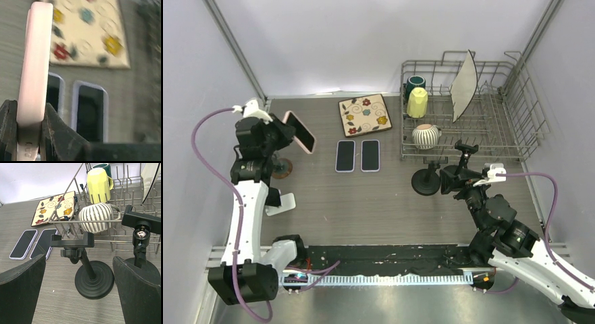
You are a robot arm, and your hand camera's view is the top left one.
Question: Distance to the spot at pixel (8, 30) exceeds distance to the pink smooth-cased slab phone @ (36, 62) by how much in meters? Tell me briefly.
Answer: Something like 0.334m.

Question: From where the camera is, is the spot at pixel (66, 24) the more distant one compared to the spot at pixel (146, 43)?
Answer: No

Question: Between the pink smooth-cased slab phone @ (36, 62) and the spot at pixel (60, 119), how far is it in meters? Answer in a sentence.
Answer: I'd say 0.030m.

